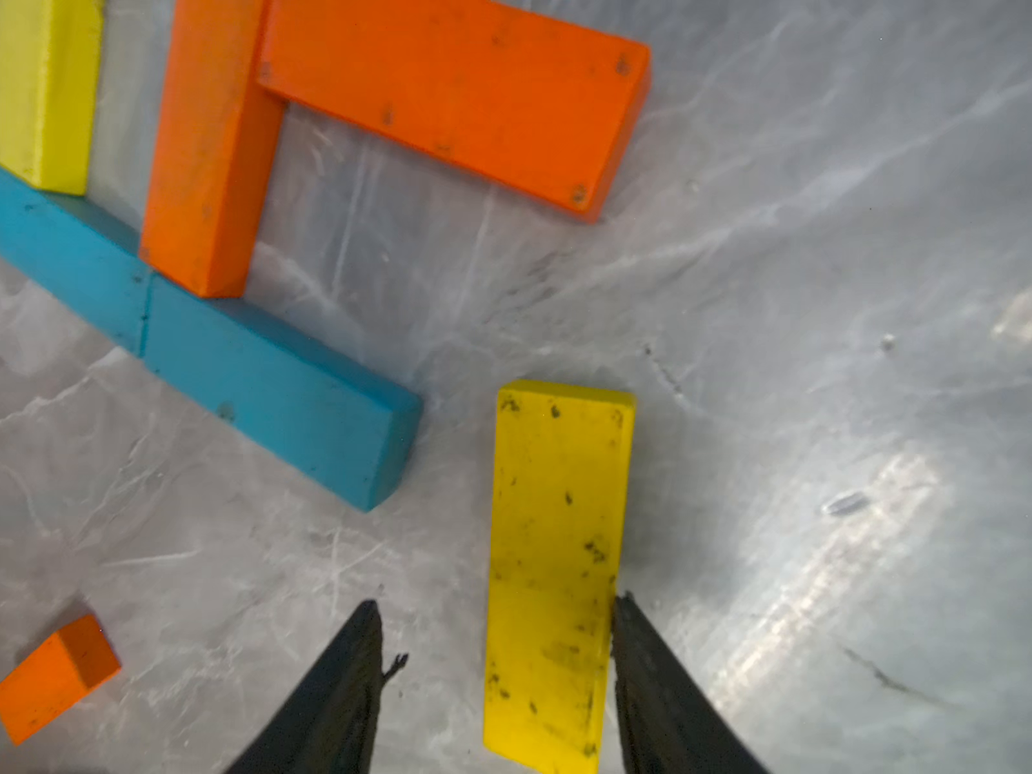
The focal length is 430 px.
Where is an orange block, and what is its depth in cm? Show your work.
Position in the image: (70, 665)
Opposite edges: (33, 652), (72, 705)
Size in pixels = √((72 - 33)² + (705 - 652)²) = 66 px
Real size ≈ 2.9 cm
Distance = focal length × real size / size in pixels = 430 × 2.9 / 66 = 18.9 cm
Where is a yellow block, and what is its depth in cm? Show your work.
Position in the image: (565, 428)
Opposite edges: (490, 572), (615, 585)
Size in pixels = √((615 - 490)² + (585 - 572)²) = 126 px
Real size ≈ 2.9 cm
Distance = focal length × real size / size in pixels = 430 × 2.9 / 126 = 9.9 cm
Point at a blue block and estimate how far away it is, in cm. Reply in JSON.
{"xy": [324, 412], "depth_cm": 11.5}
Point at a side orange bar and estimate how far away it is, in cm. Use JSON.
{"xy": [509, 92], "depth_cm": 8.8}
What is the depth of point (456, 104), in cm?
9.2
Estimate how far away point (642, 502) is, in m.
0.105
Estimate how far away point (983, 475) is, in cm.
8.2
